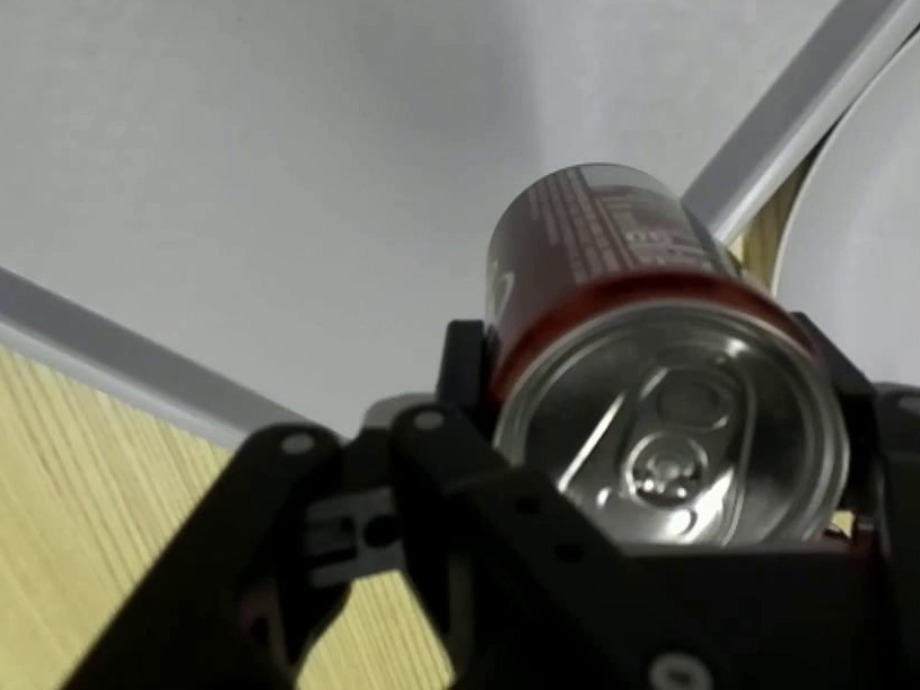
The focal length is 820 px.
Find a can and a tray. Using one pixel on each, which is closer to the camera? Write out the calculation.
Can: at (660, 392), depth ≈ 13.7 cm
Tray: at (164, 112), depth ≈ 28.6 cm
Comparison: 13.7 < 28.6
Answer: can
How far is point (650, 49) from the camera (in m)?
0.282
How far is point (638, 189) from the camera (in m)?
0.184
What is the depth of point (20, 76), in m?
0.279
